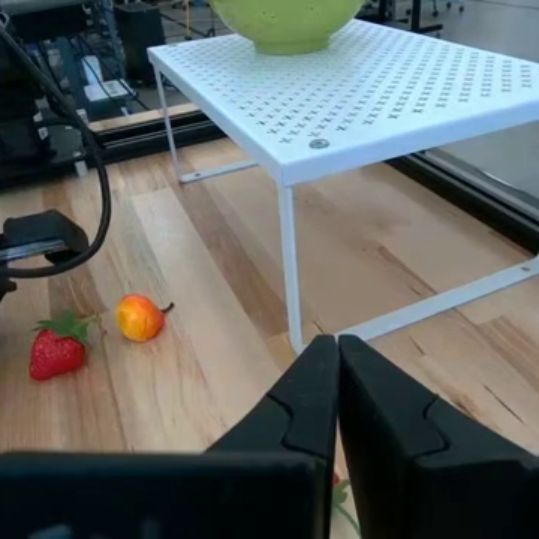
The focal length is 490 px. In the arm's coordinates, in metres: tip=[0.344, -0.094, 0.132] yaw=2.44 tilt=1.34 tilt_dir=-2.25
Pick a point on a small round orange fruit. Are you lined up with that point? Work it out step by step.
Small round orange fruit: at (138, 313)
Spot straight below the gripper: below the image
Offset right in the image ≈ -0.126 m
Offset up in the image ≈ 0.172 m
Image right, in the arm's axes = (cos(yaw), sin(yaw)) = (cos(2.44), sin(2.44)) = (-0.764, 0.645)
Image up, in the arm's axes = (-sin(yaw), cos(yaw)) = (-0.645, -0.764)
Move = offset right × image right + offset up × image up = -0.126 × (-0.764, 0.645) + 0.172 × (-0.645, -0.764) = (-0.015, -0.213) m
Target = tip + move = (0.344, -0.094) + (-0.015, -0.213) = (0.329, -0.307) m
Length of the move = √((-0.015)² + (-0.213)²) = 0.214 m
Lined up (within 0.02 m)? 0.214 ≥ 0.02, so no
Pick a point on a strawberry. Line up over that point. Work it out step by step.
Strawberry: at (59, 345)
Spot straight below the gripper: below the image
Offset right in the image ≈ -0.168 m
Offset up in the image ≈ 0.143 m
Image right, in the arm's axes = (cos(yaw), sin(yaw)) = (cos(2.44), sin(2.44)) = (-0.764, 0.645)
Image up, in the arm's axes = (-sin(yaw), cos(yaw)) = (-0.645, -0.764)
Move = offset right × image right + offset up × image up = -0.168 × (-0.764, 0.645) + 0.143 × (-0.645, -0.764) = (0.036, -0.218) m
Target = tip + move = (0.344, -0.094) + (0.036, -0.218) = (0.380, -0.312) m
Length of the move = √(0.036² + (-0.218)²) = 0.221 m
Lined up before the move (within 0.02 m)? 0.221 ≥ 0.02, so no
